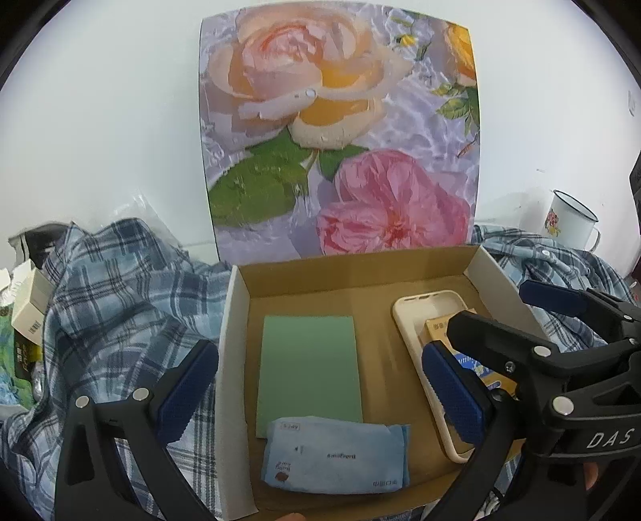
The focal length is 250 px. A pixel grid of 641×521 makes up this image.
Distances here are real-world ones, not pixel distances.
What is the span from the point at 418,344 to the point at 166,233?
1.067 ft

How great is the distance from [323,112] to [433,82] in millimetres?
121

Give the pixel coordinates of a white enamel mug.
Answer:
(568, 221)

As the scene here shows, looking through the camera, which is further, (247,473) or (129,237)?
(129,237)

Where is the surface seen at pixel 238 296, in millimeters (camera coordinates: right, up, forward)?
(-61, -20, 178)

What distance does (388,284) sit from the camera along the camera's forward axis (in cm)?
22.4

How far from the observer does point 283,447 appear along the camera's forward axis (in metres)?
0.10

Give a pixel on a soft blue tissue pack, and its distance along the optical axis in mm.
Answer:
(334, 455), 101 mm

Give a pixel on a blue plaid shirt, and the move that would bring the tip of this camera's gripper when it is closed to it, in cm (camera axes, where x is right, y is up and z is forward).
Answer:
(119,289), offset (-19.8, 1.6, 5.3)

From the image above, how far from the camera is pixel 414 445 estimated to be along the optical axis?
12.1cm

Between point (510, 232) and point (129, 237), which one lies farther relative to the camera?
point (510, 232)

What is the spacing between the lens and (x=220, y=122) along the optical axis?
18.7 cm

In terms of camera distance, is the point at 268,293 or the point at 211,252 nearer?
the point at 268,293

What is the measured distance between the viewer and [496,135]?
24.9 cm

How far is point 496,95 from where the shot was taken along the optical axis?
0.21 m

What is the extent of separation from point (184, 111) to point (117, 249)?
16.6 centimetres

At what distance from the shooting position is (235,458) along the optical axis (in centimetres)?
9.9

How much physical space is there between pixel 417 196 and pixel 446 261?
7.1 cm

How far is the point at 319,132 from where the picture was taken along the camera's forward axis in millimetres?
199

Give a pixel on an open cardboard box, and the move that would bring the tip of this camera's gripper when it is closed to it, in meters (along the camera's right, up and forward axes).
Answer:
(400, 268), offset (0.074, 0.036, 0.086)

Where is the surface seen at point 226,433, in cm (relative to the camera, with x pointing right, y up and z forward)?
(-4.9, -8.5, 10.1)
